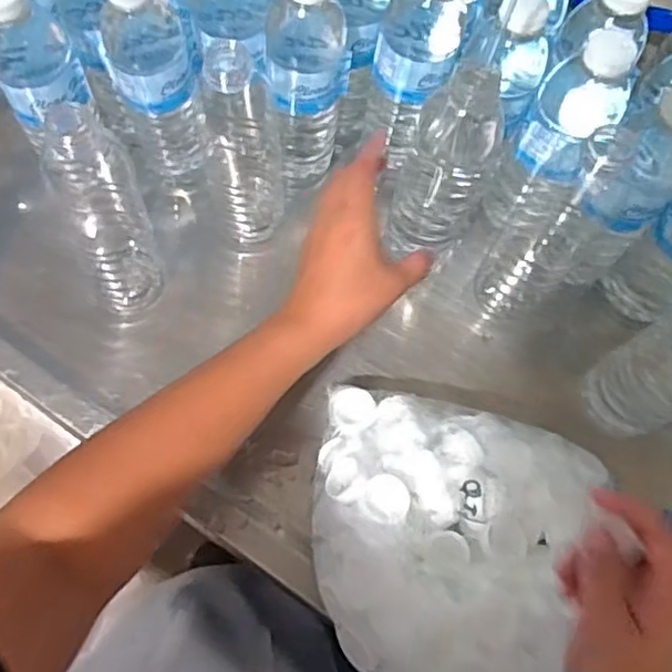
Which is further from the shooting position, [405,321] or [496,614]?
[405,321]

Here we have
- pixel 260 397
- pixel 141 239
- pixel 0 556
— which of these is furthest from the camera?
pixel 141 239

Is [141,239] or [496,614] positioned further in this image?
[141,239]

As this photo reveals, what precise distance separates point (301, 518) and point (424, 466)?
0.340 feet

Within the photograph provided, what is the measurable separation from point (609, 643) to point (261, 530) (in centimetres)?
24.7

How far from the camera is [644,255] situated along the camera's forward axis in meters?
0.548

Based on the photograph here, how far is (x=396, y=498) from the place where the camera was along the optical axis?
0.454 meters

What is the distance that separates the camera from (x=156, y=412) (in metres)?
0.398

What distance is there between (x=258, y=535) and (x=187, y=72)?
354 millimetres

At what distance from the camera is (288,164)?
2.020 ft

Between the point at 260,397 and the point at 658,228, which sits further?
the point at 658,228

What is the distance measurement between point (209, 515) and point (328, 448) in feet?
0.332

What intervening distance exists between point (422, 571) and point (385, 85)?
0.361 metres

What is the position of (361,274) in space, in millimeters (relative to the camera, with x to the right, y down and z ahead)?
(16, -42, 454)

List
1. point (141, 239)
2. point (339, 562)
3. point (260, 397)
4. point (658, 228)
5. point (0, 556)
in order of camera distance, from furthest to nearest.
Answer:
point (141, 239), point (658, 228), point (339, 562), point (260, 397), point (0, 556)

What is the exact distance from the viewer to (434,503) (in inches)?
19.11

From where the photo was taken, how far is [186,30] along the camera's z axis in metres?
0.497

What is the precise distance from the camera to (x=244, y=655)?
0.503 meters

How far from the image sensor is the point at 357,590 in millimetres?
443

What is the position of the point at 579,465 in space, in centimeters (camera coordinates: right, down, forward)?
(17.5, 9.3, 50.8)

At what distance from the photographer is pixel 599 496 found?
15.13 inches

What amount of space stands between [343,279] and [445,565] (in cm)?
20.0

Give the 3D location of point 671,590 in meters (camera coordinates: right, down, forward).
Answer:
(0.168, 0.128, 0.357)
